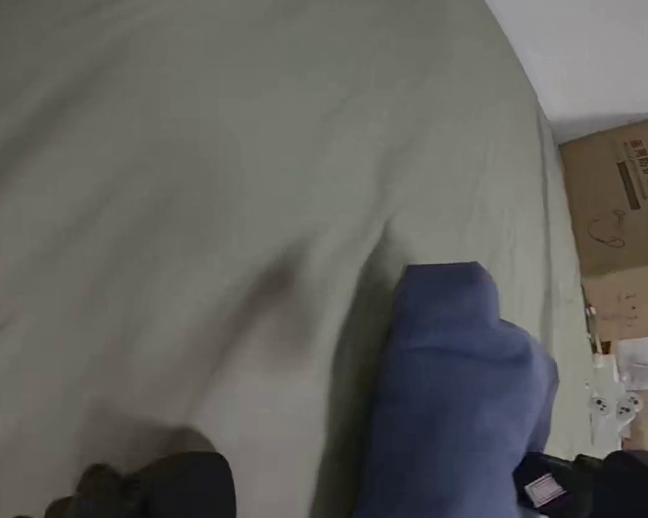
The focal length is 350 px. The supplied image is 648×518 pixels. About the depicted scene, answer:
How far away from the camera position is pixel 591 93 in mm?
851

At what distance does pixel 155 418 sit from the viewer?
0.291 ft

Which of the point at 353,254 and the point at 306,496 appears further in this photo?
the point at 353,254

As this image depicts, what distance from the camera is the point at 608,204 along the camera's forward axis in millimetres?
801

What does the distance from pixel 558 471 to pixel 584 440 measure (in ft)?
1.887

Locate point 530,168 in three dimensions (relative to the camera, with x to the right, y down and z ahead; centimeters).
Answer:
(34.2, -16.7, 51.4)

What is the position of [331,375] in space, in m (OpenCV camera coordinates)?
(0.002, 0.046, 0.136)

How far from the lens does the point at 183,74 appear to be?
120 millimetres

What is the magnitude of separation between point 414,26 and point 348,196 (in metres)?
0.240

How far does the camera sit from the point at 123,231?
97mm

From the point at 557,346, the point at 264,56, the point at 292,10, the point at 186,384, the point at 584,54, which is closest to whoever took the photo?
the point at 186,384

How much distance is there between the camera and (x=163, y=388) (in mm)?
93

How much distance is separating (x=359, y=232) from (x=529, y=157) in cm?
52.8

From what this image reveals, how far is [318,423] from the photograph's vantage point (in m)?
0.126

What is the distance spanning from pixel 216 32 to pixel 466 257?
219 millimetres

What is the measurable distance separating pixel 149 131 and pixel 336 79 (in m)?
0.116

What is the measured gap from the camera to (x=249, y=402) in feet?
0.363

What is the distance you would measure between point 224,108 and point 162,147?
0.033m

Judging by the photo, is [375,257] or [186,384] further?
[375,257]

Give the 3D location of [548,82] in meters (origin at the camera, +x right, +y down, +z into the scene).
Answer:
(0.689, -0.616, 0.894)

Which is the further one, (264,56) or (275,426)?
(264,56)

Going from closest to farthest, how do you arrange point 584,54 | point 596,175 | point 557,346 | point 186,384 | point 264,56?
point 186,384 < point 264,56 < point 557,346 < point 584,54 < point 596,175

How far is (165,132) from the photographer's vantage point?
0.112m
